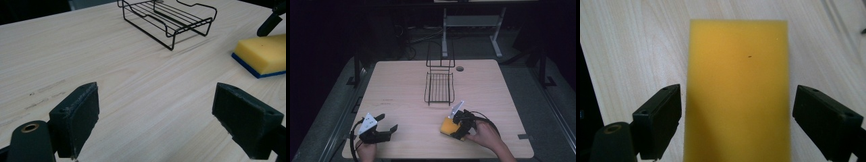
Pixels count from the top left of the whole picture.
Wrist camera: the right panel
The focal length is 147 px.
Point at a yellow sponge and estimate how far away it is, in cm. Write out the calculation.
Position in the image: (736, 91)
Opposite edges: (687, 90), (788, 90)
Size in pixels = 788 - 687 = 101 px
Physical size: about 6.6 cm
Depth = focal length * physical size / size in pixels = 147 * 6.6 / 101 = 9.6 cm
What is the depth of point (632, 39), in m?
0.137
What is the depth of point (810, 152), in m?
0.122
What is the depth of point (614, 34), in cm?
13.8
